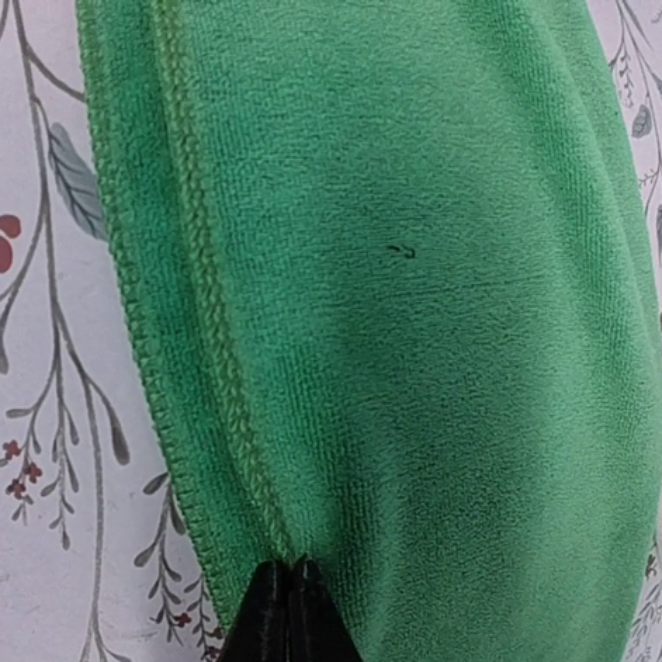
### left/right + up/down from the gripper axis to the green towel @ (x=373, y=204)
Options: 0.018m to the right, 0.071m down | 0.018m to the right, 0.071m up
0.018m to the right, 0.071m up

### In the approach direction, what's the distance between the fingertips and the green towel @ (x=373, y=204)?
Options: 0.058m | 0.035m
0.035m

